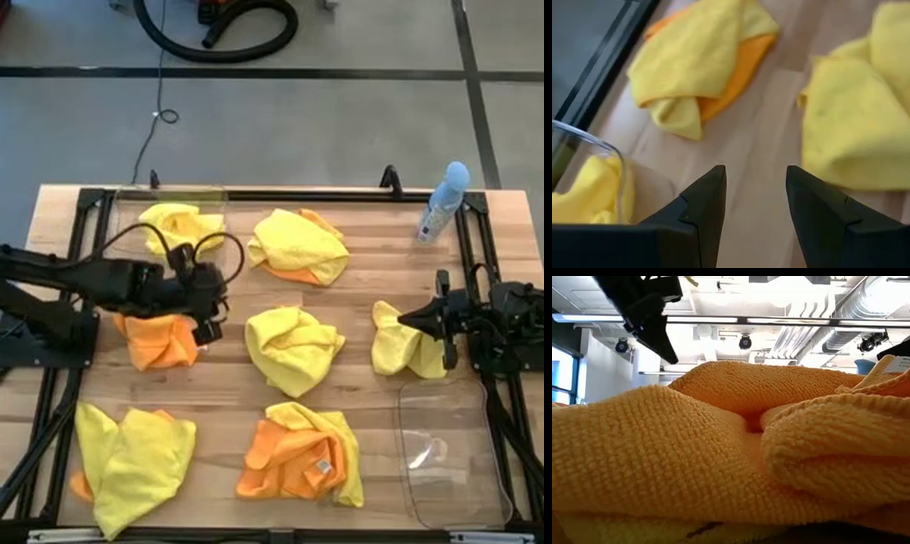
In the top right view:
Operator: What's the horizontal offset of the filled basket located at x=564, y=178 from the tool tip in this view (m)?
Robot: left: 0.255 m
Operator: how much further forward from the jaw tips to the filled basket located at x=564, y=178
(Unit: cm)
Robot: 19.9 cm
